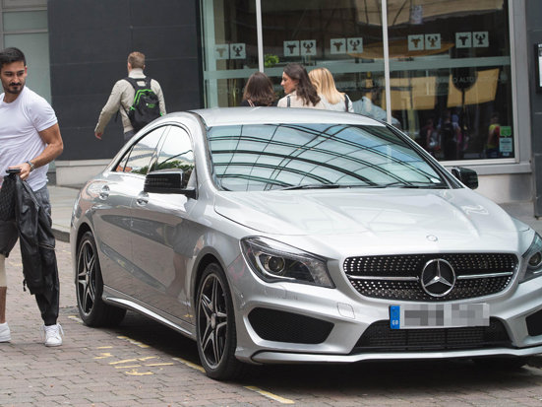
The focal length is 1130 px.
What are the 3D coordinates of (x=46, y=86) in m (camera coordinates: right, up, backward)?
(-4.96, 2.59, -25.01)

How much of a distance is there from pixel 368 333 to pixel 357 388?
1.71 feet

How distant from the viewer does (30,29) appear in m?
24.8

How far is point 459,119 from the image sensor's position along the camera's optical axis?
16518 mm

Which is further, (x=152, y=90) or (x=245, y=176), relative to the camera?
(x=152, y=90)

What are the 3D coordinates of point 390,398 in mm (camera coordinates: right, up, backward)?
(610, -998, -5820)

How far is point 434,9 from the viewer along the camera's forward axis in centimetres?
1653

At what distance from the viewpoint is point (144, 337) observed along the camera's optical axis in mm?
7900

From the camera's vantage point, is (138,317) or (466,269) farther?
(138,317)

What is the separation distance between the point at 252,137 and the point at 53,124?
1.48 metres

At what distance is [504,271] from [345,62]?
11173mm

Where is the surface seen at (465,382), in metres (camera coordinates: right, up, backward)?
(1.07, -0.98, -6.25)

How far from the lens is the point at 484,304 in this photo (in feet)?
19.1

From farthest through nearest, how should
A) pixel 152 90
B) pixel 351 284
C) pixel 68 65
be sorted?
pixel 68 65, pixel 152 90, pixel 351 284

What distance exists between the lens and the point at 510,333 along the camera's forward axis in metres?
5.91

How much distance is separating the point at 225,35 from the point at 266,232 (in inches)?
484

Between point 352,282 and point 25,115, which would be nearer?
point 352,282

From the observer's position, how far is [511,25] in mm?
16338

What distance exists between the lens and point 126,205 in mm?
7595

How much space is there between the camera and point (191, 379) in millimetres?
6347

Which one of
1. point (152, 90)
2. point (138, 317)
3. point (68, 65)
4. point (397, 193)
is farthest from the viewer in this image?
point (68, 65)

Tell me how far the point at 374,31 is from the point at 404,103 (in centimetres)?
117

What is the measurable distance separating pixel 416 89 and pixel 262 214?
10.9m
